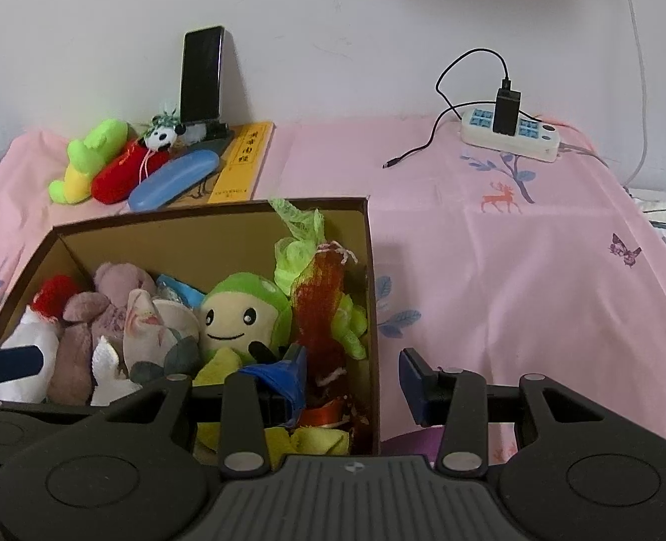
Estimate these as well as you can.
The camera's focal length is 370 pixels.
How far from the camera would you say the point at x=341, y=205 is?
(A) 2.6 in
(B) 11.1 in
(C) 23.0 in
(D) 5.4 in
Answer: (B)
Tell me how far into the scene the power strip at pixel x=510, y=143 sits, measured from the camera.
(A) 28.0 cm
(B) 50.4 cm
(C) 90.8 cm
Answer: (B)
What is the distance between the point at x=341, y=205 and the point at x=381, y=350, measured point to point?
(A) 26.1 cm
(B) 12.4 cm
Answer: (B)
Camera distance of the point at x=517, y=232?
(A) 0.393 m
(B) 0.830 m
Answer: (A)
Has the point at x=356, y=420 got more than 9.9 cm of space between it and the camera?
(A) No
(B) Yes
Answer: (B)
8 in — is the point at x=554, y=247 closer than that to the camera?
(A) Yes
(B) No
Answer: (B)
